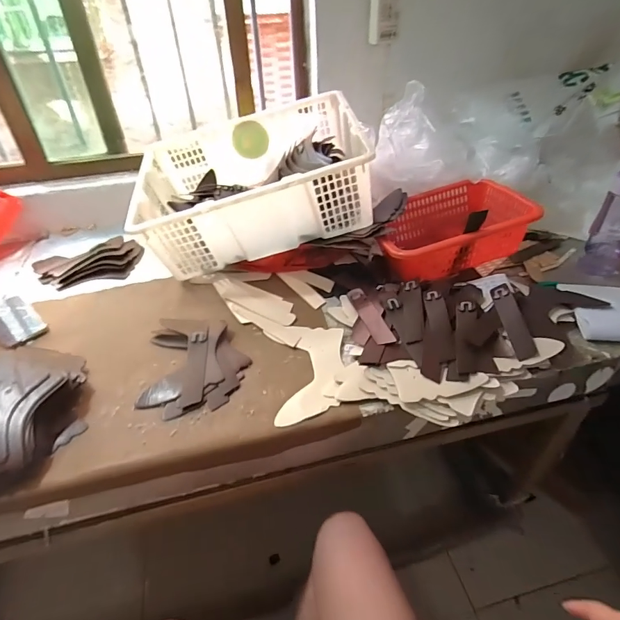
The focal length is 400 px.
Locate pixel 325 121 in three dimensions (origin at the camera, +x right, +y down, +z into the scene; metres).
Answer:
(0.038, -0.461, 0.984)

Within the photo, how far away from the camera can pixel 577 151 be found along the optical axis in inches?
41.20

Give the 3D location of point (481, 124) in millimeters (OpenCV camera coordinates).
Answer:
(417, -451, 982)

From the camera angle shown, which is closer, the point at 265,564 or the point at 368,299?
the point at 368,299

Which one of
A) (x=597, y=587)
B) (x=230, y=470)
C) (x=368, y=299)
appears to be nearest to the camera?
(x=230, y=470)

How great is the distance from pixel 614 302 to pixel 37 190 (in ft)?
4.30

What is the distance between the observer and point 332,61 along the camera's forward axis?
3.336 ft

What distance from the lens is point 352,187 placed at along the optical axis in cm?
76.3

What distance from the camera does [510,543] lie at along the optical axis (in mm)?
1040

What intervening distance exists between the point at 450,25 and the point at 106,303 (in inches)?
46.62

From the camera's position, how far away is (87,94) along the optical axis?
3.407 ft

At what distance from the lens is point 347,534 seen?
578 millimetres

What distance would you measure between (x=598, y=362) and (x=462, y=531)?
665mm

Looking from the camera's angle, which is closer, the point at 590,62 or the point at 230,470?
the point at 230,470

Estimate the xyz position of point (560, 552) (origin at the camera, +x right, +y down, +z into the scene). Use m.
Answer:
(0.684, 0.662, 1.101)

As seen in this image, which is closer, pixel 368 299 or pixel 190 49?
pixel 368 299

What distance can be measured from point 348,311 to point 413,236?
314 mm

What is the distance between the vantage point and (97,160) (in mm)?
1079

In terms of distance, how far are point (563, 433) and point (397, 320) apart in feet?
1.71

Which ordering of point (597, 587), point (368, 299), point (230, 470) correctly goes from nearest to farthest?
point (230, 470), point (368, 299), point (597, 587)

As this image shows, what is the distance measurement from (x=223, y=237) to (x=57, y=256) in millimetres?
492

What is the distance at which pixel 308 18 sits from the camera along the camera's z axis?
97.9 centimetres

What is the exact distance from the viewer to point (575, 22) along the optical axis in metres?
0.98
